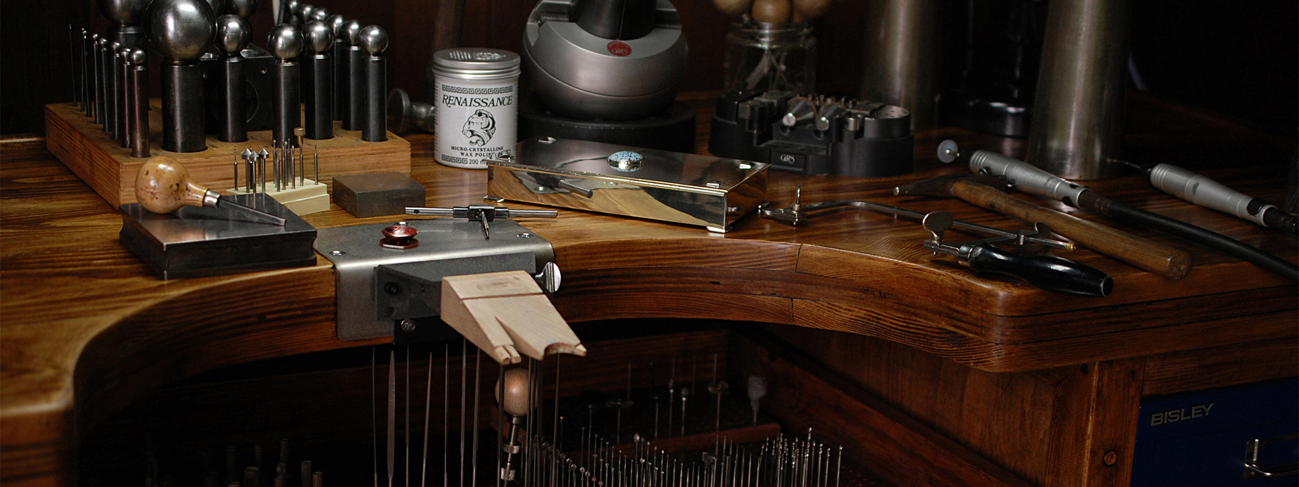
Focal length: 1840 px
How long do you think the wooden punch holder block at column 201, row 163 is (meters)? -> about 0.27 m
Depth reading at the black tool holder block at column 812, row 145 (meters)? -> about 1.46 m
Farther one, the wooden bench pin or the wooden handle tool at column 1082, row 230? -> the wooden handle tool
